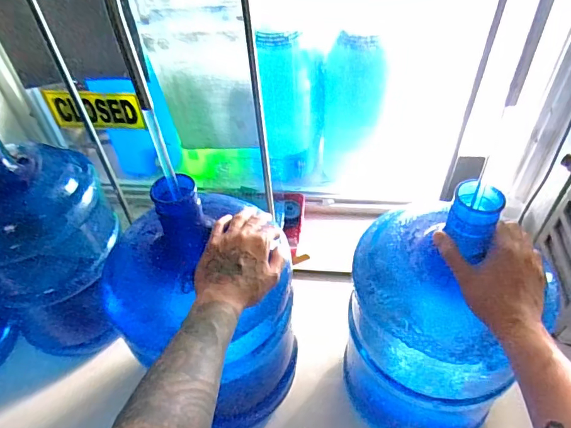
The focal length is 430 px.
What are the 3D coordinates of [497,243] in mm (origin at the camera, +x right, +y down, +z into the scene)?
(234, 33, 472)

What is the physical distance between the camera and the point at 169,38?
866 millimetres

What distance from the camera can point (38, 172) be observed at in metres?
0.706

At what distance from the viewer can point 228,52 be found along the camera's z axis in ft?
2.795

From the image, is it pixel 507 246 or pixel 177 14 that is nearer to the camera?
pixel 507 246

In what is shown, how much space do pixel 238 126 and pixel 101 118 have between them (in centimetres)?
32.7

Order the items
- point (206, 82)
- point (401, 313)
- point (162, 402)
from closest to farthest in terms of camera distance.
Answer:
1. point (162, 402)
2. point (401, 313)
3. point (206, 82)

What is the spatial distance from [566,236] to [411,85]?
43.6 centimetres

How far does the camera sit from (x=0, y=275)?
78.9 cm

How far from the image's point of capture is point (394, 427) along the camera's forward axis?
2.195 feet

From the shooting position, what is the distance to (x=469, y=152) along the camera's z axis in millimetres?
1016

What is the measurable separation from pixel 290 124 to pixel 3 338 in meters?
0.749

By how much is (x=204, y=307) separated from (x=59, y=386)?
613 millimetres

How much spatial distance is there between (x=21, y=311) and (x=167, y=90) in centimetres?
52.9

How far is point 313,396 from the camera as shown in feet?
2.636

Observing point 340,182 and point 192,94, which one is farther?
point 340,182

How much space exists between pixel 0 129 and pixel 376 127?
84.7cm

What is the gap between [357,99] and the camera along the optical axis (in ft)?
3.080

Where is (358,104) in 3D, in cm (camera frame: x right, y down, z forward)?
(16.2, -24.1, 95.1)

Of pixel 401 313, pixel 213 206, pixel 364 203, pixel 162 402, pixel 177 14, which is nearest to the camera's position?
pixel 162 402

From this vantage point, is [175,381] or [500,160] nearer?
[175,381]

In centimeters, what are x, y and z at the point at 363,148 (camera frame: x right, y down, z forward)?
(19.0, -16.0, 104.6)

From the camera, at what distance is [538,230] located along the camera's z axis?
936mm
